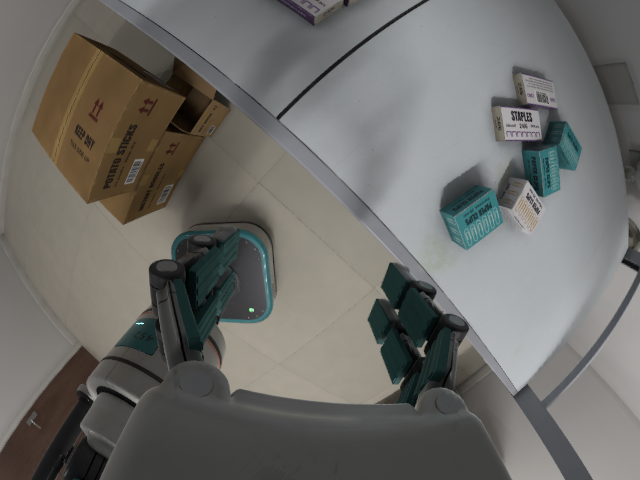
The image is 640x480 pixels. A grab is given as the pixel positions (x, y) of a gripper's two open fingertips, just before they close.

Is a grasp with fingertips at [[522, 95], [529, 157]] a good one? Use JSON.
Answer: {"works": false, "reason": "blocked"}

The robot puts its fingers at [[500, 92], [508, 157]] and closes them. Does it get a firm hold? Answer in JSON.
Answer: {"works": true}

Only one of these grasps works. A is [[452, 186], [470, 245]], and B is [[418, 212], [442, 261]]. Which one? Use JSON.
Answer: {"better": "A", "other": "misses"}

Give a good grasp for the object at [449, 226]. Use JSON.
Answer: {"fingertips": [[458, 255], [470, 170]]}

